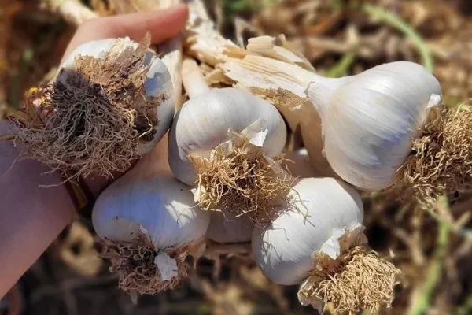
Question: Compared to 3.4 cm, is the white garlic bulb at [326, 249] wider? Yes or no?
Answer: Yes

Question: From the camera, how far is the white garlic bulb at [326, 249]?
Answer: 35.8 cm

